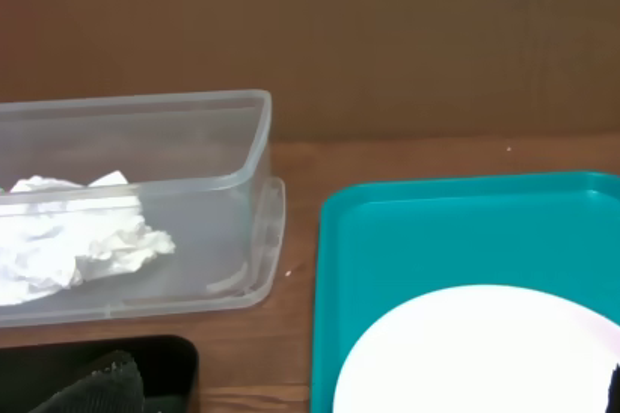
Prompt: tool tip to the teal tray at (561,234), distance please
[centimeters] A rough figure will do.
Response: 36 cm

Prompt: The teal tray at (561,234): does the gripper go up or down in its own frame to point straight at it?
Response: down

